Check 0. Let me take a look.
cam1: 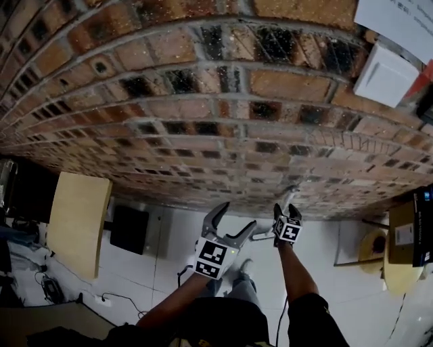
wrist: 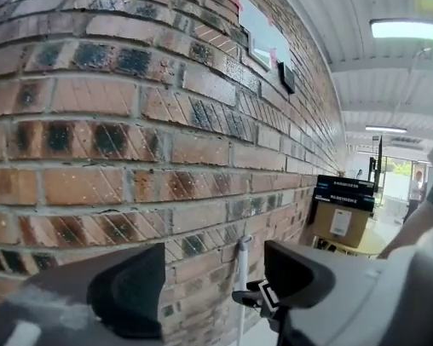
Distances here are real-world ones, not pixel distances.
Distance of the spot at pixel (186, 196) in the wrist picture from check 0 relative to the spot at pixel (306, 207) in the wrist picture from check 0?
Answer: ~72.2 cm
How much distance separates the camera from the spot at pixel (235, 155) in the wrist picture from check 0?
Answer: ~26.0 cm
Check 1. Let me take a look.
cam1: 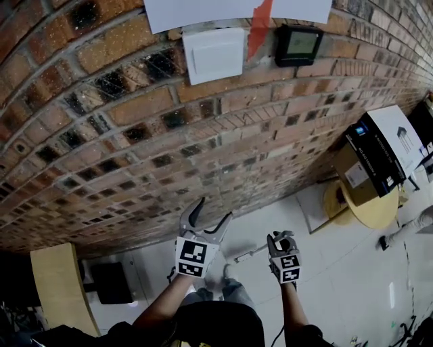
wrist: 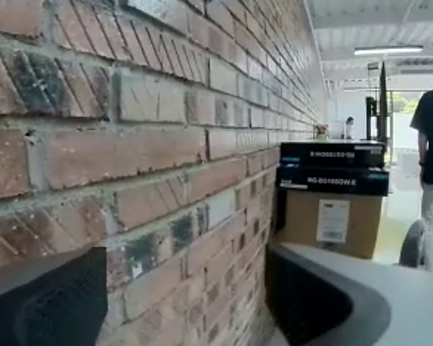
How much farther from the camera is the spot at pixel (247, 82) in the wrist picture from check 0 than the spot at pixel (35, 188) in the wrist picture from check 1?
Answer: 12.2 cm
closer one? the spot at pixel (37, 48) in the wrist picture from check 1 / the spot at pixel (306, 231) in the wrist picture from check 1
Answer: the spot at pixel (37, 48) in the wrist picture from check 1
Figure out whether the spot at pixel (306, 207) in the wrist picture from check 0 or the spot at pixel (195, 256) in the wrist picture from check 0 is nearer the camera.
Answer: the spot at pixel (195, 256) in the wrist picture from check 0
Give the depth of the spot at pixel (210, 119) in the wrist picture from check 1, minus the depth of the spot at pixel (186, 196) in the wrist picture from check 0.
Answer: 14.8 cm
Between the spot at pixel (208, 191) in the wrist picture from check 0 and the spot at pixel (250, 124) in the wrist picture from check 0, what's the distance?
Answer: ~17.6 cm
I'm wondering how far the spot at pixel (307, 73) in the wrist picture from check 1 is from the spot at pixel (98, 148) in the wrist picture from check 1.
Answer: ~188.8 cm
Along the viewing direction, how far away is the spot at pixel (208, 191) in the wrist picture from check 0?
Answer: ~23.0 cm
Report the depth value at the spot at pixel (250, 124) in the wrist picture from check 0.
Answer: ~27.5 cm
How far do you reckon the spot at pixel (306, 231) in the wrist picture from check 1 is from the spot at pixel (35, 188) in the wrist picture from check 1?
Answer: ~80.6 cm
